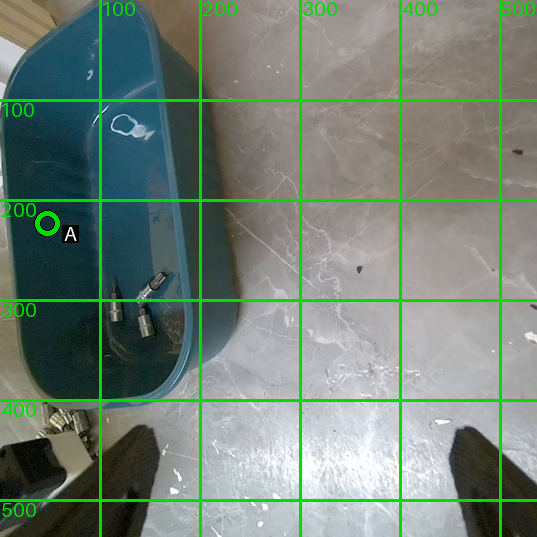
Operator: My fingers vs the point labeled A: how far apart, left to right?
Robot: left by 20.9 cm
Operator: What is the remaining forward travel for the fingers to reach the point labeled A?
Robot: roughly 18.5 cm
